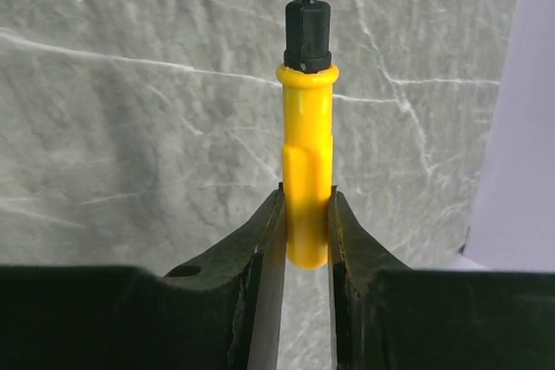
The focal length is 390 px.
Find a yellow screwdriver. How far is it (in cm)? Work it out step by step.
Location: (307, 74)
Edge pixels: (282, 93), (332, 93)
Apparent size = 332 - 282 = 50 px
Real size ~ 1.5 cm
Depth = focal length * real size / apparent size = 390 * 1.5 / 50 = 11.7 cm
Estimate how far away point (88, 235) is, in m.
0.208
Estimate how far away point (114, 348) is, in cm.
3.1
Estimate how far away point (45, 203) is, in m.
0.188
